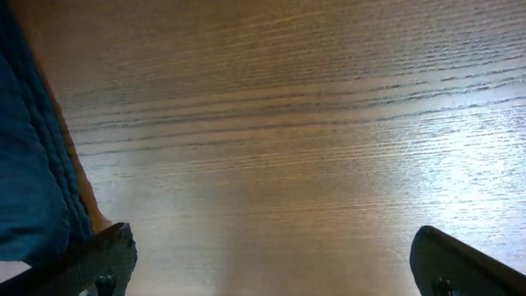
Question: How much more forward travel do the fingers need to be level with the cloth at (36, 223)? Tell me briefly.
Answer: About 5.3 in.

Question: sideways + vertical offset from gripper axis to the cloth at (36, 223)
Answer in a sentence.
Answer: It's 8.5 in to the left and 4.5 in down in the gripper's frame.

